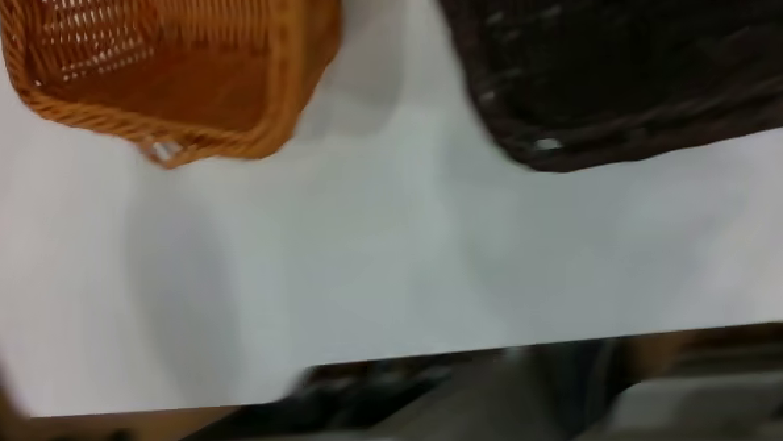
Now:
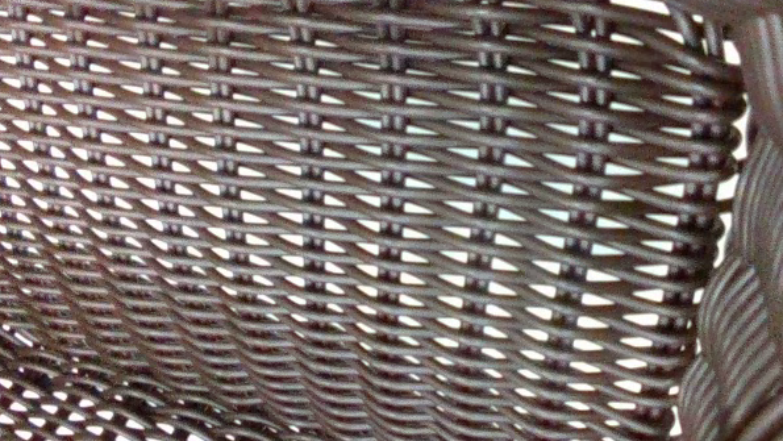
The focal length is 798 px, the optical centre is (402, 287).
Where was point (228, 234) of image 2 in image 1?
out of view
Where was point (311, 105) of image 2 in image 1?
out of view
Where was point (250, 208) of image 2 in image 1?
out of view
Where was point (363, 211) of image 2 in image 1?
out of view
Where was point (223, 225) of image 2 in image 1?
out of view
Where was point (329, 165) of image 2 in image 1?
out of view
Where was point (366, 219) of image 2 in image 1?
out of view
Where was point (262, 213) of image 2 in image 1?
out of view
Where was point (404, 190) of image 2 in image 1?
out of view
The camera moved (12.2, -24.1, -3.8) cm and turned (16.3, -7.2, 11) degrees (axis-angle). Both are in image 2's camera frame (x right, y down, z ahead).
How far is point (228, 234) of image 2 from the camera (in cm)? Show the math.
In image 1: out of view, so can't triangulate
Depth by eye ≈ 21.8 cm
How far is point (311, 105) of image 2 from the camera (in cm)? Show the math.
In image 1: out of view, so can't triangulate
Depth by eye ≈ 19.2 cm
